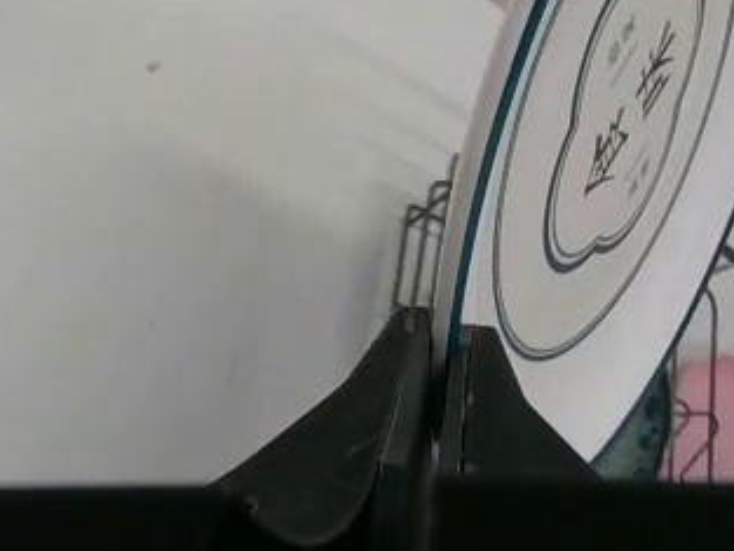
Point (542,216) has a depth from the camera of 0.192 m.
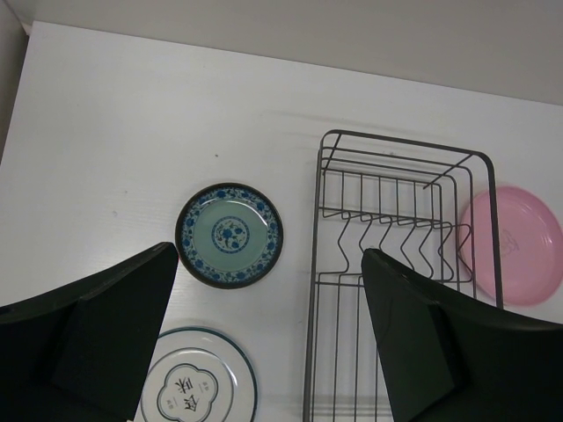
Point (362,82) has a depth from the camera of 0.592 m.
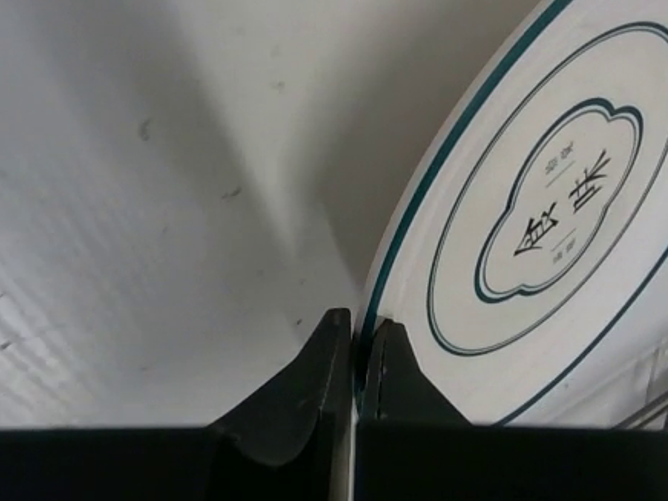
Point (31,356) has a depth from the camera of 0.149 m.
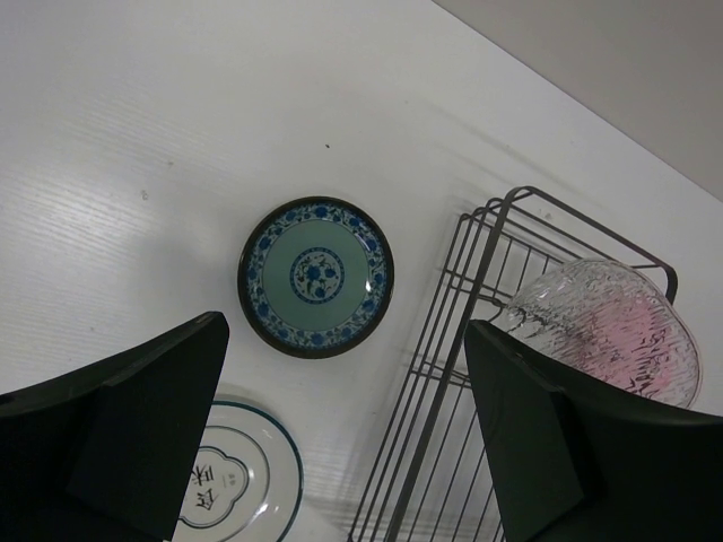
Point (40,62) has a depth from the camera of 0.323 m.
